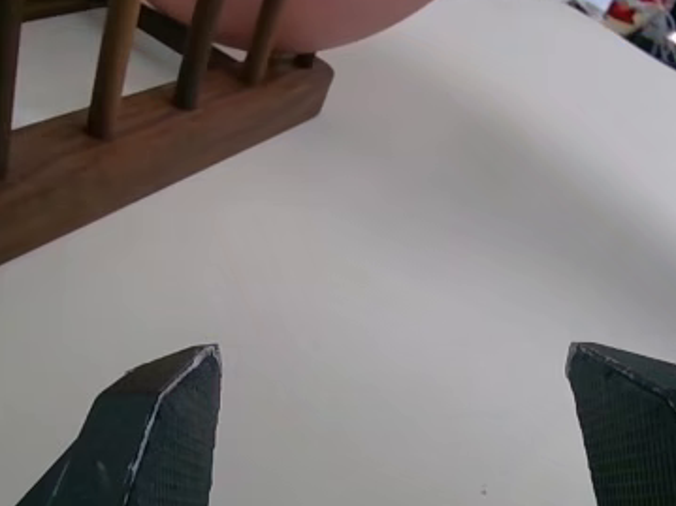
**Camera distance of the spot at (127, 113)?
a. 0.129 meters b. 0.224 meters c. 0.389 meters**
b

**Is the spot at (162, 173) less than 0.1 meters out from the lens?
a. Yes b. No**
b

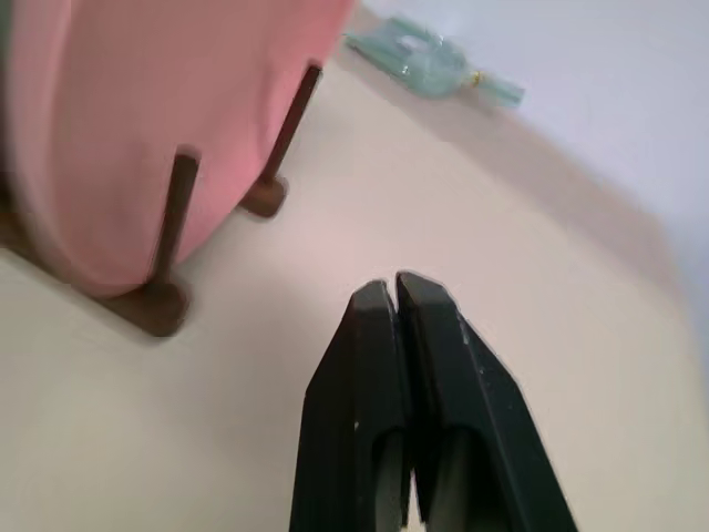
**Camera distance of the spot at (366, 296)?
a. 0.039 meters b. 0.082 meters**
b

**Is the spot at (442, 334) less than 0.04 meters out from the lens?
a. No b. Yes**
a

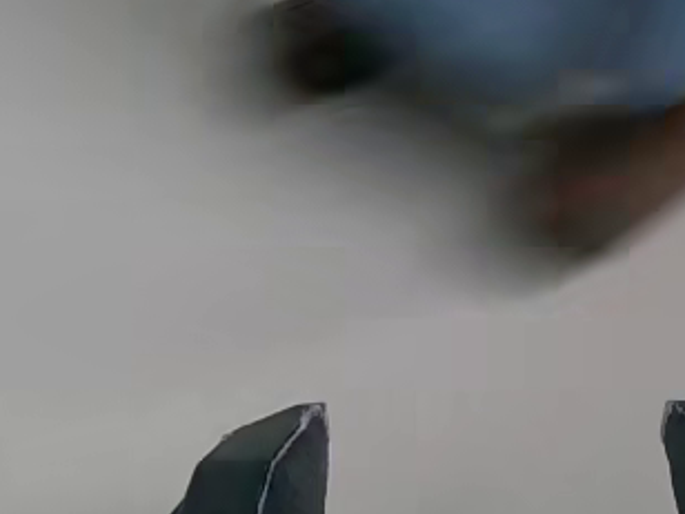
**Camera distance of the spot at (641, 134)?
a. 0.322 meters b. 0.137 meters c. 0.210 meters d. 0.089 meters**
c

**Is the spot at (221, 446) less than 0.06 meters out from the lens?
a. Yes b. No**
b

